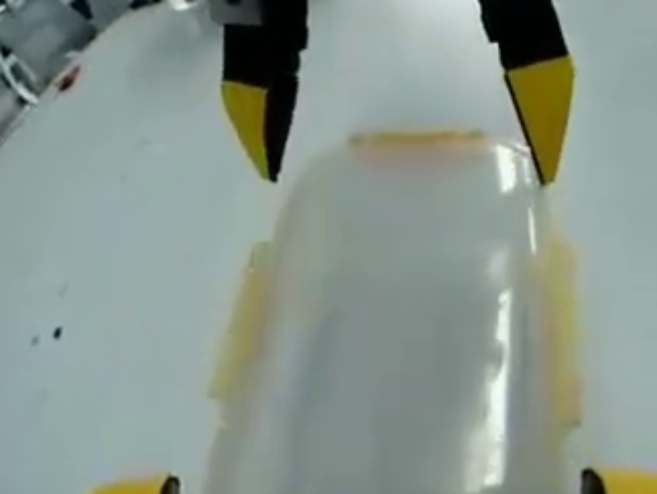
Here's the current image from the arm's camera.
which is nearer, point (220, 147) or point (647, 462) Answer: Point (647, 462)
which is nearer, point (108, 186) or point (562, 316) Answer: Point (562, 316)
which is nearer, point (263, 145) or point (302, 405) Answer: Point (263, 145)
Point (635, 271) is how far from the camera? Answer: 17.9 cm
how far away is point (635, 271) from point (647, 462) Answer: 9.7 cm
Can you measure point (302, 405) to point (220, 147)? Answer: 23.3 cm
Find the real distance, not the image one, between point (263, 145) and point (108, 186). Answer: 28.8 cm
